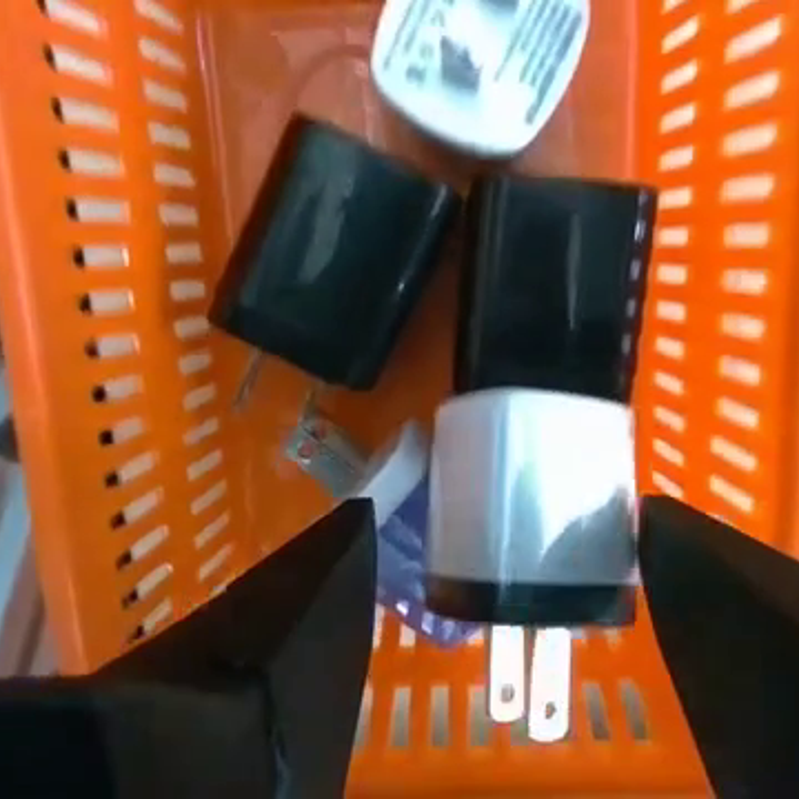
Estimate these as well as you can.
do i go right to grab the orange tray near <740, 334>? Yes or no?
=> yes
